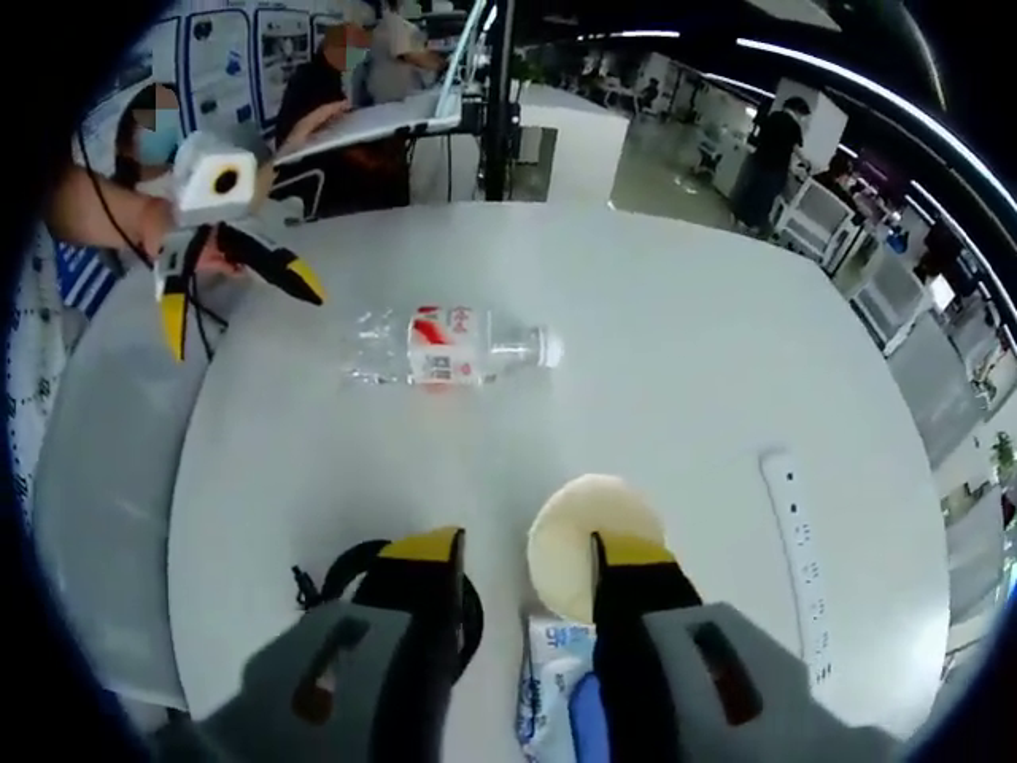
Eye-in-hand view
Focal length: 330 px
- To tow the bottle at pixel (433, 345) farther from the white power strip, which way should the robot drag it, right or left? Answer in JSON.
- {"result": "left"}
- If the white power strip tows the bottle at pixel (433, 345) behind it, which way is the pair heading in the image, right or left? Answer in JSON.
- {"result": "right"}
